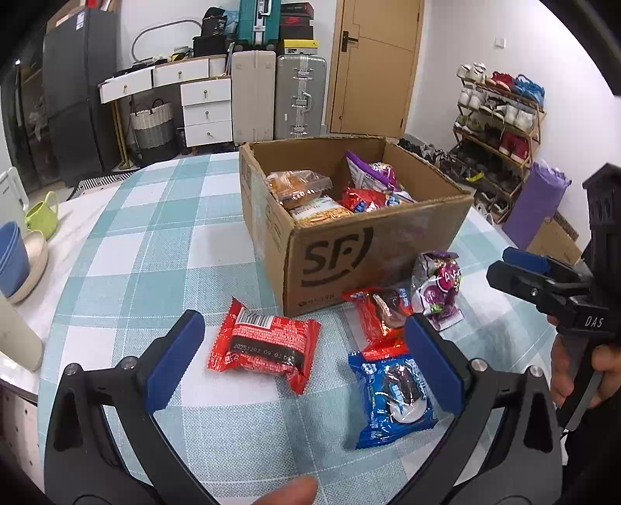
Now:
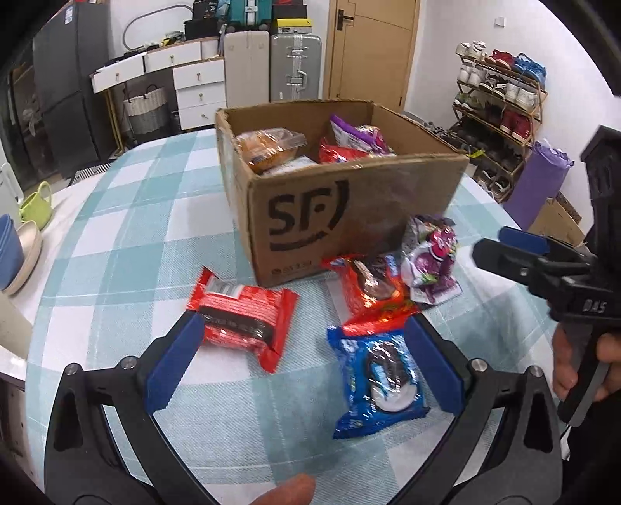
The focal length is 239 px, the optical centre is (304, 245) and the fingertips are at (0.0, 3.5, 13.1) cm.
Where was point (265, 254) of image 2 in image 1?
[295, 290]
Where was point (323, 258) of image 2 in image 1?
[344, 292]
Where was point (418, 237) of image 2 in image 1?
[427, 272]
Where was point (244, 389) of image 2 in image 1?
[274, 409]
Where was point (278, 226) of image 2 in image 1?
[310, 266]
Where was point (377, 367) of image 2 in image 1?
[394, 386]
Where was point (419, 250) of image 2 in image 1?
[428, 283]
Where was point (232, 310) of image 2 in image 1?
[265, 339]
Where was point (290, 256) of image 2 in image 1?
[316, 290]
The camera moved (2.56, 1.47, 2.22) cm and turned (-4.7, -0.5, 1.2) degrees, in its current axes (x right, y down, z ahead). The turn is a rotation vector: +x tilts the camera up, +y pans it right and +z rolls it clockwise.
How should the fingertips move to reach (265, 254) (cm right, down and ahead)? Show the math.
Match in image 1: (295, 290)
Lens distortion: small
Corrected for the turn = (295, 290) rotated by (4.7, 0.5, -1.2) degrees = (298, 270)
Shift in x = 298 - 265 = 33 px
Pixels from centre = 298 - 304 = -6 px
Depth = (focal length · move right - pixels from centre · move ahead) / shift = (239 · 2.56 - (-6) · 2.22) / 33 = (611.84 - (-13.32)) / 33 = 625.16 / 33 = 18.9 cm
Right of the camera = (x - centre x) · depth / focal length = (265 - 304) · 18.9 / 239 = -3.1 cm
Down from the camera = (y - centre y) · depth / focal length = (254 - 245) · 18.9 / 239 = 0.7 cm
Offset = (right, down, depth) - fingertips = (-3.1, 0.7, 18.9) - (0.0, 3.5, 13.1) = (-3.1, -2.8, 5.8) cm
Is that point where the fingertips would close? no
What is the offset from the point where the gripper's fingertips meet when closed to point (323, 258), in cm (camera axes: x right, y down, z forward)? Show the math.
Match in image 1: (344, 292)
Lens distortion: too large to triangulate
Depth ≈ 21.9 cm
Right of the camera = (x - centre x) · depth / focal length = (323 - 304) · 21.9 / 239 = 1.7 cm
Down from the camera = (y - centre y) · depth / focal length = (258 - 245) · 21.9 / 239 = 1.2 cm
Offset = (right, down, depth) - fingertips = (1.7, 1.2, 21.9) - (0.0, 3.5, 13.1) = (1.7, -2.3, 8.8) cm
Is that point where the fingertips would close? no
